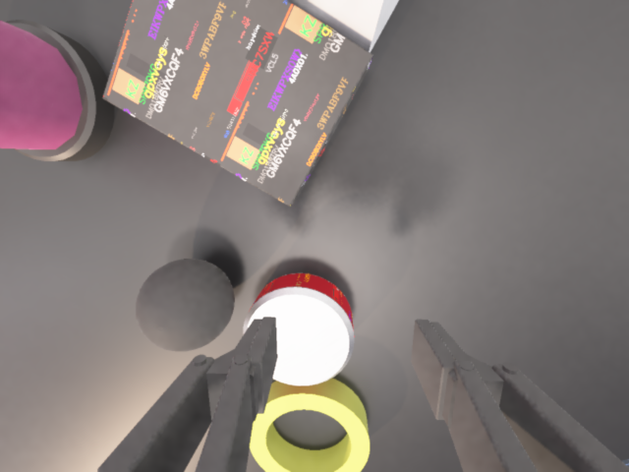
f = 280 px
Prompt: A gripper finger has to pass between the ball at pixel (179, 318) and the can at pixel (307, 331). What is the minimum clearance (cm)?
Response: 1

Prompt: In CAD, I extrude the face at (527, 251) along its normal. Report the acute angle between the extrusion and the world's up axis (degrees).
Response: 0

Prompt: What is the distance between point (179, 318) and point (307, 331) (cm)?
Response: 9

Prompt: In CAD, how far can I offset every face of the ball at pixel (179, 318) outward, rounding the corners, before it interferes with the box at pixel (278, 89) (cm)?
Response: 7

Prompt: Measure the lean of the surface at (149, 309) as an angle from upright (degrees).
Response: 65

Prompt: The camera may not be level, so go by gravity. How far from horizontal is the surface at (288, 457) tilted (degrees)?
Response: 90

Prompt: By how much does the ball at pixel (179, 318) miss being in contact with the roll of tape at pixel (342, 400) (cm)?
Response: 8

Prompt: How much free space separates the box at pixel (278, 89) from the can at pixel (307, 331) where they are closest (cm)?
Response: 6

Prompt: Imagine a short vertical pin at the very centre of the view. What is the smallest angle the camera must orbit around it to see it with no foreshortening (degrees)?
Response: 74

